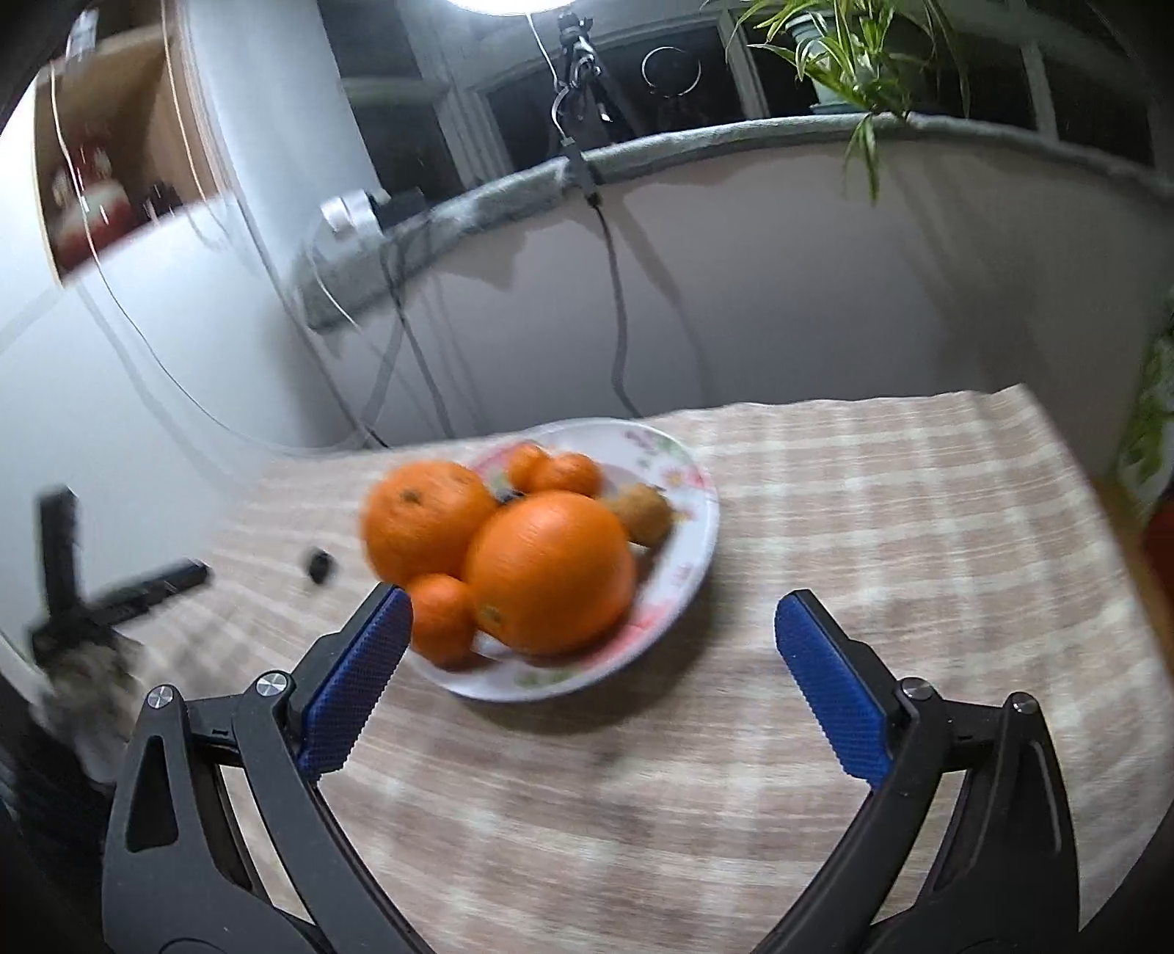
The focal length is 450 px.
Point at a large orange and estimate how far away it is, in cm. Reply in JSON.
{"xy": [551, 573], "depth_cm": 16.4}
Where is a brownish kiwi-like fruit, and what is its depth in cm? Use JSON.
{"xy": [643, 514], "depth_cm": 21.0}
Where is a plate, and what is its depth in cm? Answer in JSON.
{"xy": [690, 470], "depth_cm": 23.0}
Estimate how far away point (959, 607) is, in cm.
15.0
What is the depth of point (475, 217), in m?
0.392
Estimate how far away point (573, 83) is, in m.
0.341
